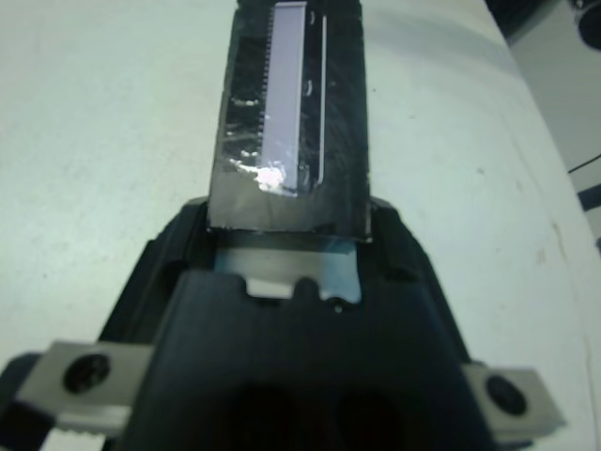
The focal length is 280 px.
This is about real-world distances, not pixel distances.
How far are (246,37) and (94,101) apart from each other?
77mm

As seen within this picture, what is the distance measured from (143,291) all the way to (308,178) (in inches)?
2.40

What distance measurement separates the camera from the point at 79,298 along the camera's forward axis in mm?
98

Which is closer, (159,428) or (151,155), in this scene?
(159,428)

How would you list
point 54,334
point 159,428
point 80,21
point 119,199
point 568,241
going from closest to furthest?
point 159,428 → point 54,334 → point 119,199 → point 80,21 → point 568,241

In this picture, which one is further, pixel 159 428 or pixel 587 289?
pixel 587 289

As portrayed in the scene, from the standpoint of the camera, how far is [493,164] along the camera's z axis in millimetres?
199

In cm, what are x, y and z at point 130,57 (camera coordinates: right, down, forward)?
(-8.2, -8.9, 14.4)

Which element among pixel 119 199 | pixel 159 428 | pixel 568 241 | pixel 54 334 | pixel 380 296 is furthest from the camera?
pixel 568 241

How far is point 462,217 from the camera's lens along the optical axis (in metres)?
0.171

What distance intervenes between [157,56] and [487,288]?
0.726 feet

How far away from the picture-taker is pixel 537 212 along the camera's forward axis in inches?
7.36

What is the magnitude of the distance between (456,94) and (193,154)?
22.1cm

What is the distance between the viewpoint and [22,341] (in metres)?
0.088

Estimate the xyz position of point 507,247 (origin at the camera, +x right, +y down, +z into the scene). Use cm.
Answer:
(13.5, 1.2, 16.8)

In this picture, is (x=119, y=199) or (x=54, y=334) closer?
(x=54, y=334)

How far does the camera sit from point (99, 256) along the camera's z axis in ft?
0.345

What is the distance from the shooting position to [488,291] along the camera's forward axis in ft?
0.494

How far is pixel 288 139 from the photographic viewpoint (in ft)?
0.329

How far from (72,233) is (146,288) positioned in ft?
0.199

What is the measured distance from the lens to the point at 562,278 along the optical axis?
168mm

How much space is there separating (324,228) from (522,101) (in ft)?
0.910

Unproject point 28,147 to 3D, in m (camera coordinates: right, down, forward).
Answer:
(-0.107, -0.033, 0.112)
